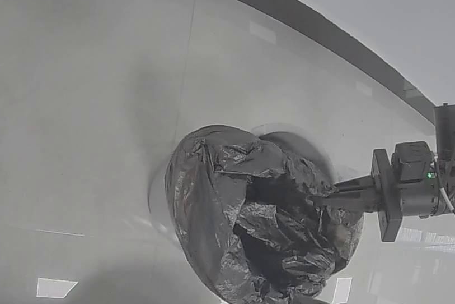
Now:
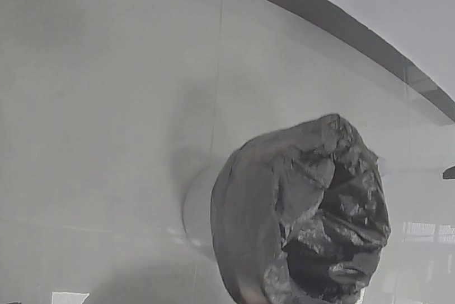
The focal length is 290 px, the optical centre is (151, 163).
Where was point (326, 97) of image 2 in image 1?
[304, 99]
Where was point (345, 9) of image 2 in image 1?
[327, 11]
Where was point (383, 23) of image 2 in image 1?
[366, 26]
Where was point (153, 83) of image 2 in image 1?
[117, 86]
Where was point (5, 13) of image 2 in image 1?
out of view
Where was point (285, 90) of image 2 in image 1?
[258, 93]
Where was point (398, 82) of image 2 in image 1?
[384, 86]
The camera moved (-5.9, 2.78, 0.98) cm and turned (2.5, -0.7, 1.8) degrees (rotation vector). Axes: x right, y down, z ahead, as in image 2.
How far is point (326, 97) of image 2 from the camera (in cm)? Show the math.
In image 1: (304, 99)
Lens distortion: too large to triangulate
Depth ≈ 62.8 cm
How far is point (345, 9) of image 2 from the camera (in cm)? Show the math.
In image 1: (327, 11)
Lens distortion: too large to triangulate
Depth ≈ 54.8 cm
